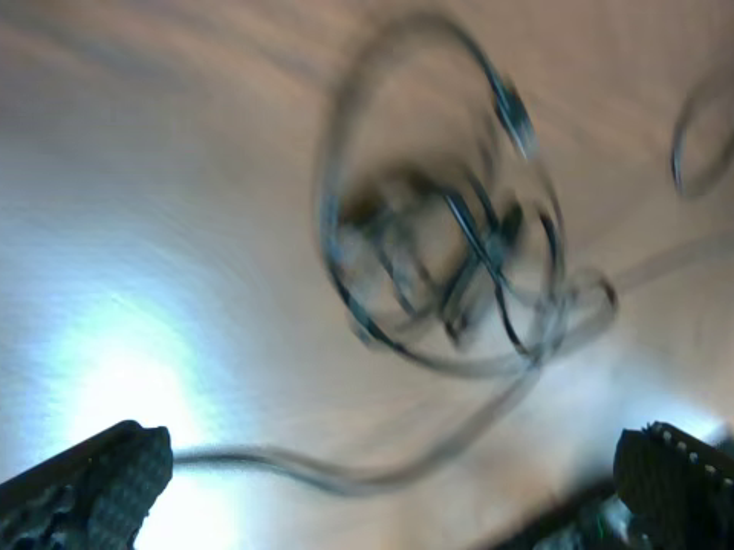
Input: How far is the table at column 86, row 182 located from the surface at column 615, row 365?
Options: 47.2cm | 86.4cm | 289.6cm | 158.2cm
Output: 47.2cm
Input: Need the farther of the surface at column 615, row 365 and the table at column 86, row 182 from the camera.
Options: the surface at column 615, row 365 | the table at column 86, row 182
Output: the surface at column 615, row 365
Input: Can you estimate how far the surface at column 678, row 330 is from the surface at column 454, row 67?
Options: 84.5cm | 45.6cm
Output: 45.6cm
